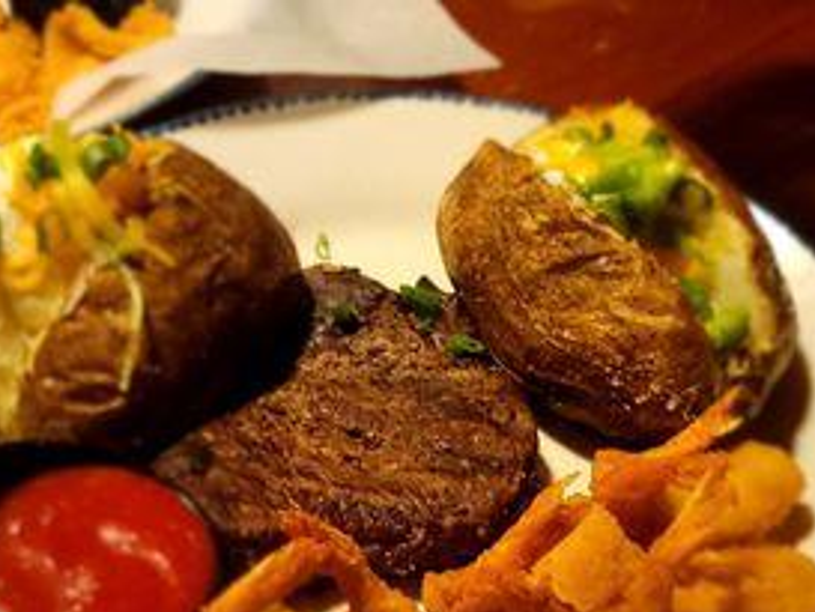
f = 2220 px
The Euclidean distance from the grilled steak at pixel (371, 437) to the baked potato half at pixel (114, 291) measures 3.0 inches.
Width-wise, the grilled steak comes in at 3.7 inches.
